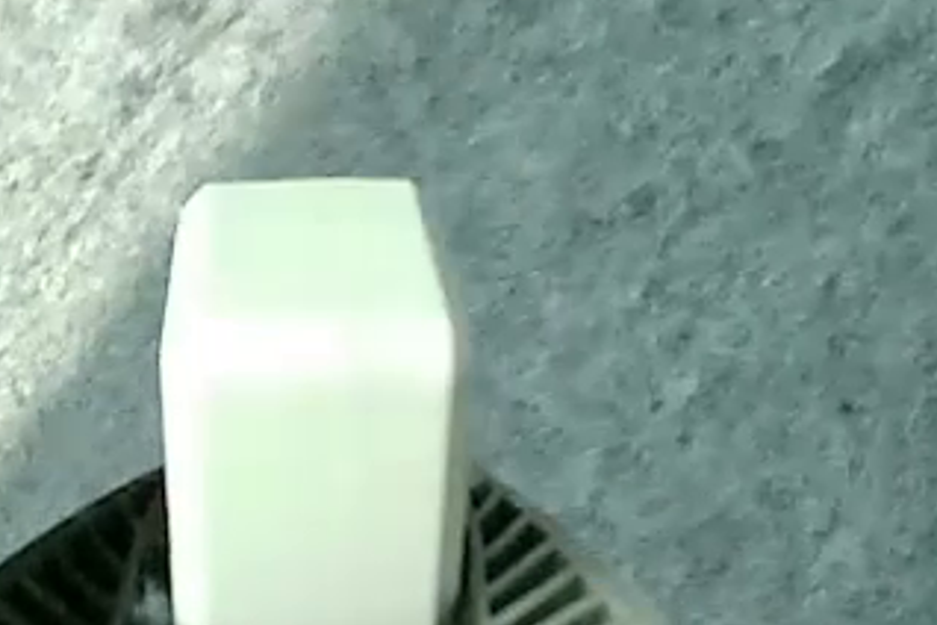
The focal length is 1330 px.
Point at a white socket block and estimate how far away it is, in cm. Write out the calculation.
Position in the image: (316, 458)
Edges: (170, 516), (464, 503)
Apparent span = sqrt((464 - 170)^2 + (516 - 503)^2) = 294 px
Physical span: about 2.3 cm
Depth = focal length * physical span / apparent span = 1330 * 2.3 / 294 = 10.4 cm
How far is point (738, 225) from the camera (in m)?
0.231
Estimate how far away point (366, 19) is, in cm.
23.1
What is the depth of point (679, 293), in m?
0.235
